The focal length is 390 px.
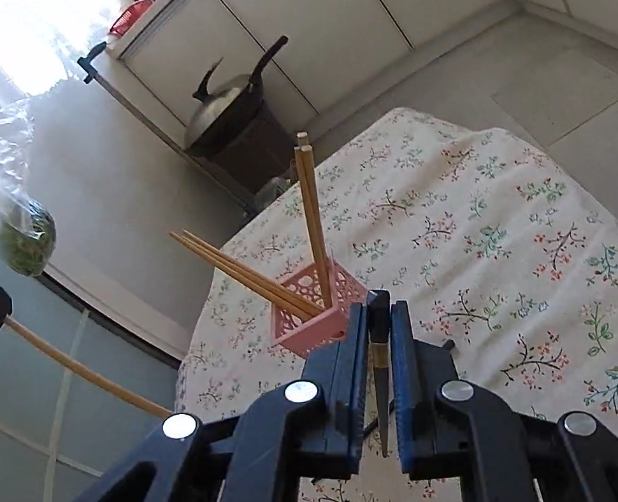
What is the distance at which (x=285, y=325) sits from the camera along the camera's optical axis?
14.64 inches

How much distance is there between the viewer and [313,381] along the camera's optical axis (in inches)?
3.31

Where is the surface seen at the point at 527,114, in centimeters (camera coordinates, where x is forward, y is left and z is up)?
(78.5, -51.1, 32.2)

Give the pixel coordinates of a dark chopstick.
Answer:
(378, 372)

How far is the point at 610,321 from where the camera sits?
0.781 ft

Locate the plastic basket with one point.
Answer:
(316,315)

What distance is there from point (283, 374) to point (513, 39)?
1.19 m

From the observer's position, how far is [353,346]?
9.8 cm

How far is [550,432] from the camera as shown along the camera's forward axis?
0.07m

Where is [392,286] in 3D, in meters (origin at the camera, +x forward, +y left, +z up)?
(0.426, -0.092, -0.040)

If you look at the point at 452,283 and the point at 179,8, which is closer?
the point at 452,283

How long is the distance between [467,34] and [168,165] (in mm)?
1100

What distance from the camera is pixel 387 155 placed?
0.57 meters

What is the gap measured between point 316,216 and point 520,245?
19.7 cm

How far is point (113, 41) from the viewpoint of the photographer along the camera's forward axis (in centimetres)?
112.1

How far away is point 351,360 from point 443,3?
4.445ft

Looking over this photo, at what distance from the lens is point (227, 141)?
1.08m

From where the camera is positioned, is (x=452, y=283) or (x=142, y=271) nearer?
(x=452, y=283)

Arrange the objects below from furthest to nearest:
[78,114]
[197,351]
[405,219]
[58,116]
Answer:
[78,114]
[58,116]
[197,351]
[405,219]
